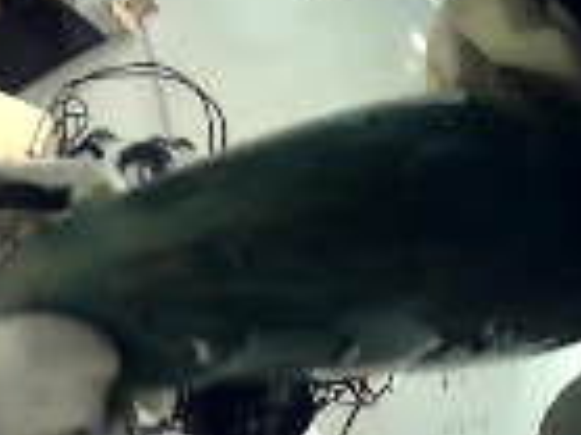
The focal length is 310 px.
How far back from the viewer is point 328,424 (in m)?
0.995

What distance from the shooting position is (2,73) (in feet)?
3.433

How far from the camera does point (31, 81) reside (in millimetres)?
1213

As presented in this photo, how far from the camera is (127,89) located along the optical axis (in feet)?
3.921

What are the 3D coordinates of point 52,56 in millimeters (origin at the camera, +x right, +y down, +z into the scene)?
(-926, -838, 1150)

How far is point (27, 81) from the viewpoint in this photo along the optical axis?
1191 millimetres

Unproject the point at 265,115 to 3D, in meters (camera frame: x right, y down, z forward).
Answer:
(-0.066, -0.358, 1.181)

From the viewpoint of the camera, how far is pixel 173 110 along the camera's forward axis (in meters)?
1.163

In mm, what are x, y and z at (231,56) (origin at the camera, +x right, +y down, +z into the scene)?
(-159, -618, 1222)

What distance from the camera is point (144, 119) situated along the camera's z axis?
117.1 cm

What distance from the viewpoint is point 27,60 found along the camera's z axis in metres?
1.079

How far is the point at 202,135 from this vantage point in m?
1.142
